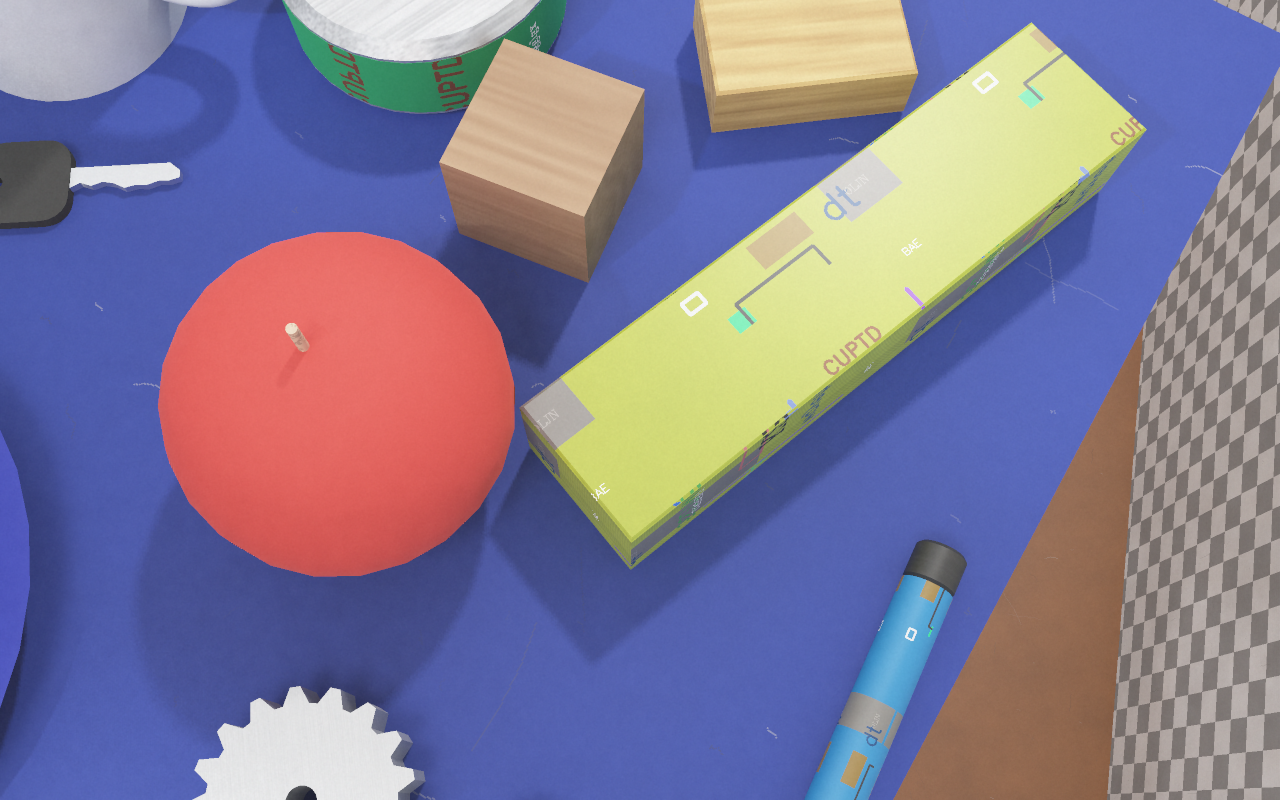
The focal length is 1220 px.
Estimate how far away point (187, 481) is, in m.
0.27
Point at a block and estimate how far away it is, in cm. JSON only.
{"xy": [801, 60], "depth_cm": 35.0}
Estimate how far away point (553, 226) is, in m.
0.33
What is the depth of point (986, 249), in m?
0.32
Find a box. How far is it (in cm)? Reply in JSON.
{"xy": [825, 293], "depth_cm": 31.2}
